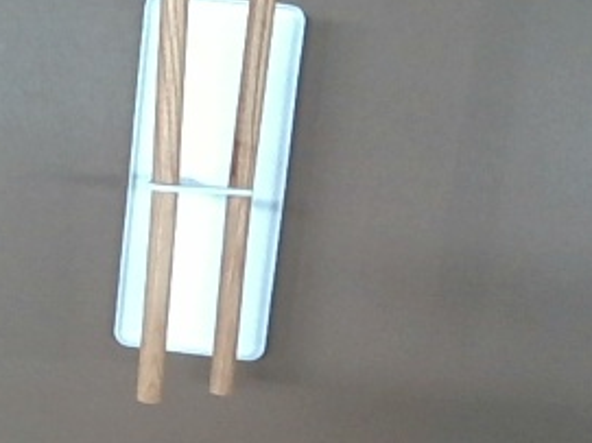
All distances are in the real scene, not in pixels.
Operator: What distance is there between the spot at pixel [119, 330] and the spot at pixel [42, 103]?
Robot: Roughly 6.4 in.
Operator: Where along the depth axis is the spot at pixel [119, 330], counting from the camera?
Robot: 22.7 in or so.
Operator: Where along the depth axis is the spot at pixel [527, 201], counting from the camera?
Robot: I'd say 23.2 in.
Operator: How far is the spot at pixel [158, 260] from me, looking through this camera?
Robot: Its depth is about 18.0 in.
